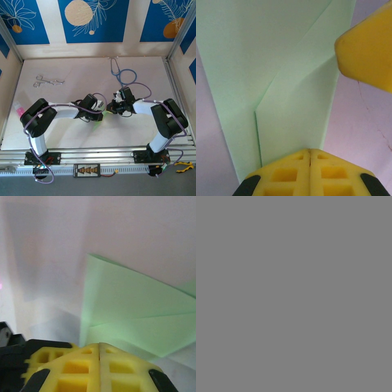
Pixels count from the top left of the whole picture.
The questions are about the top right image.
To aim at the pale green paper seen at column 279, row 73, must I shift up or down in what my camera sees?
=> In the gripper's camera frame, the direction toward the pale green paper seen at column 279, row 73 is up.
How far left or right of the fingertips is the pale green paper seen at column 279, row 73?
=> To line the gripper up with the pale green paper seen at column 279, row 73, it needs to move 0.6 inches left.
remaining TCP advance to the pale green paper seen at column 279, row 73?
=> For the fingertips to be even with the pale green paper seen at column 279, row 73, the arm must advance 0.3 inches.
